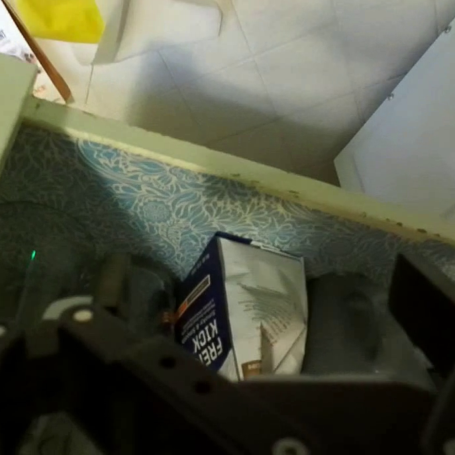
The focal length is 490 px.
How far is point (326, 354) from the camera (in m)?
0.317
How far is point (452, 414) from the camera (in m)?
0.076
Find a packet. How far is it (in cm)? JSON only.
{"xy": [266, 302], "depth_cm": 30.3}
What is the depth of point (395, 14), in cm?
58.6
